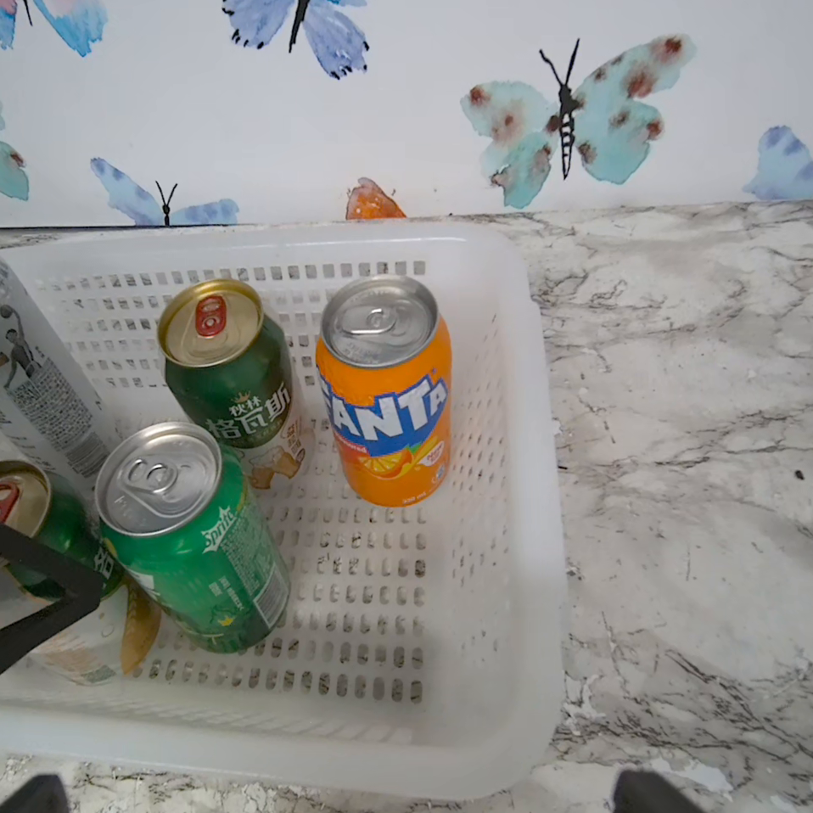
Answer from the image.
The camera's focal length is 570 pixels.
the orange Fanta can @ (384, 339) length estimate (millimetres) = 115
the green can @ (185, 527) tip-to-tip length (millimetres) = 113
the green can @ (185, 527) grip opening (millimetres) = 57
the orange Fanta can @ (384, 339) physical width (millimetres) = 59
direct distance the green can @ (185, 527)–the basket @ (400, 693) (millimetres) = 138
